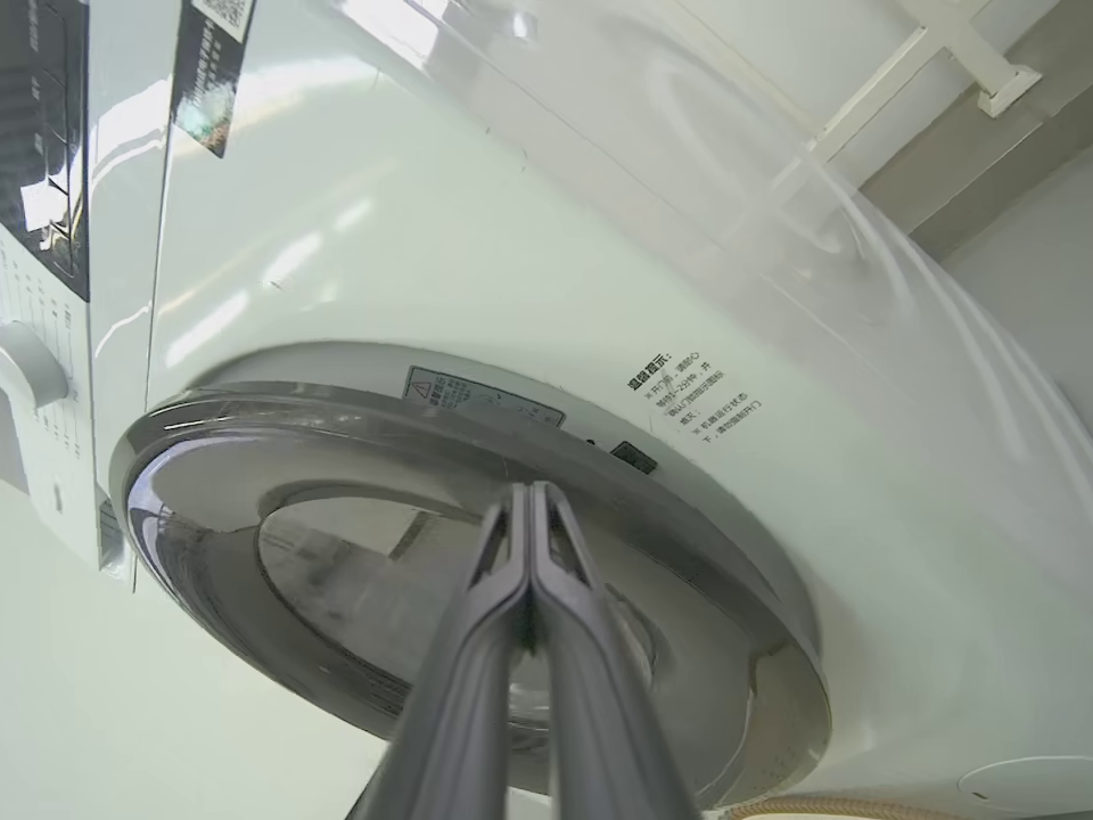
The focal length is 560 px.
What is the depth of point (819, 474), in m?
0.191
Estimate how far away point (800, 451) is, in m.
0.187
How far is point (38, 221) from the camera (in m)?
0.260
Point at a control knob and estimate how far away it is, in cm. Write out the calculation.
Location: (22, 365)
Opposite edges: (0, 327), (46, 405)
Apparent size = sqrt((46 - 0)**2 + (405 - 327)**2) = 91 px
Real size ~ 4.9 cm
Distance = focal length * real size / apparent size = 560 * 4.9 / 91 = 30.2 cm
